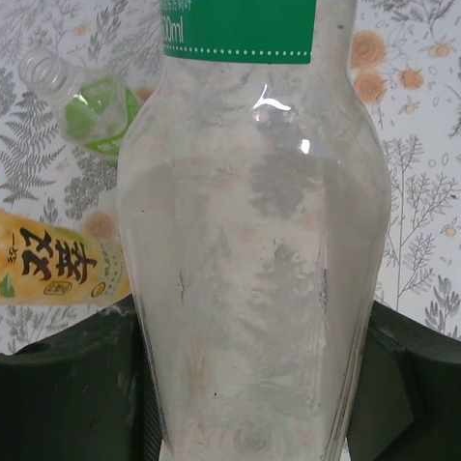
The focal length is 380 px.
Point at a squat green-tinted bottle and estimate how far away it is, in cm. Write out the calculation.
Pixel: (98, 103)
Endpoints: (58, 129), (88, 68)
Span in the image = √((88 − 58)² + (129 − 68)²) = 68 px
Actual span ≈ 5.1 cm
Depth = focal length × actual span / span in the image = 380 × 5.1 / 68 = 28.5 cm
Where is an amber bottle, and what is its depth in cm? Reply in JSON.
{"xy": [30, 263], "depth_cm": 23.8}
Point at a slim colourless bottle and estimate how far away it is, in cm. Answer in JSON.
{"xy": [252, 219], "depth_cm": 7.1}
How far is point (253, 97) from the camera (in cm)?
6.9
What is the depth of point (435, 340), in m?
0.08
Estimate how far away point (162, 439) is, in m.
0.11
